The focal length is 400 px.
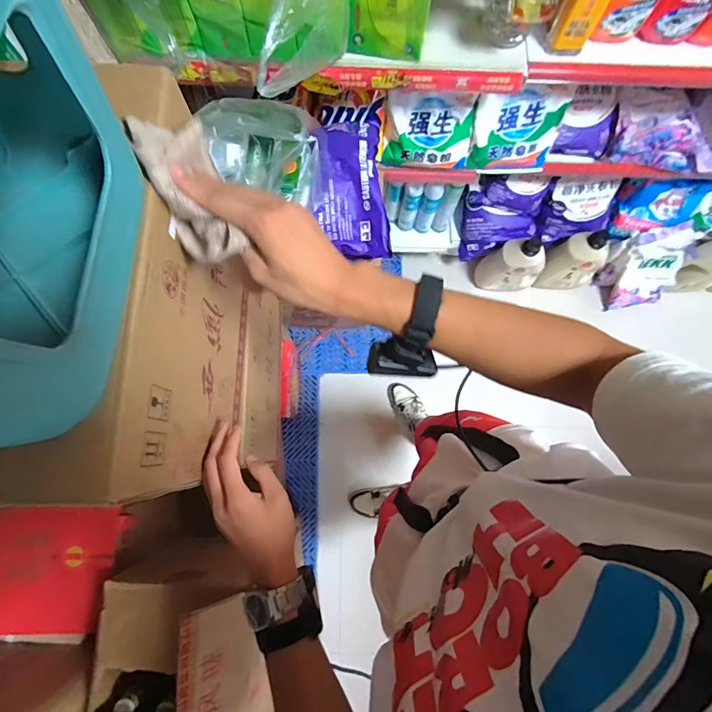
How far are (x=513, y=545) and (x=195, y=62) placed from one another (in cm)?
104.3

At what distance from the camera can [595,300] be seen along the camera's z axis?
174.6cm

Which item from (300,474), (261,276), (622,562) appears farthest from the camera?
(300,474)

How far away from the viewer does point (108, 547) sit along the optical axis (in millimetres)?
672

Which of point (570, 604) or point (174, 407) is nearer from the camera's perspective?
point (570, 604)

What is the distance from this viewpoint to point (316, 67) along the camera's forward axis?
0.78m

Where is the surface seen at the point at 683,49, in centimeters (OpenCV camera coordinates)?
(77.7, -72.6, 94.4)

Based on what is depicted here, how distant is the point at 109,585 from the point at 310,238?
62.6 centimetres

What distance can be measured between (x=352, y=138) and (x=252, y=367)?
0.56 meters

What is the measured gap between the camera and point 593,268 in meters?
1.54

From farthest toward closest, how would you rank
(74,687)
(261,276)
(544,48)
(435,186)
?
(435,186)
(544,48)
(74,687)
(261,276)

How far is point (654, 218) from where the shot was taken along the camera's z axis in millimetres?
1541

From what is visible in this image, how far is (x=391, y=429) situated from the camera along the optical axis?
174.7 cm

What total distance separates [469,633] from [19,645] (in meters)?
0.76

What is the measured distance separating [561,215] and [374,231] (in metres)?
0.98

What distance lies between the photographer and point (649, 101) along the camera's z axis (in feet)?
3.87

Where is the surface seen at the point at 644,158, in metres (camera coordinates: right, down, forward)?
(0.876, -0.599, 1.210)

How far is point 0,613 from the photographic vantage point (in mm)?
674

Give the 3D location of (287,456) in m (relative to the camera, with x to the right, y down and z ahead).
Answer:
(-0.253, 0.372, 1.478)

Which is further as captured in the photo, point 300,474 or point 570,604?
point 300,474

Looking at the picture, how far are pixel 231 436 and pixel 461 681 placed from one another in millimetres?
304

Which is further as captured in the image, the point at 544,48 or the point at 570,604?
the point at 544,48

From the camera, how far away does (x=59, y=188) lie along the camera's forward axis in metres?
0.31
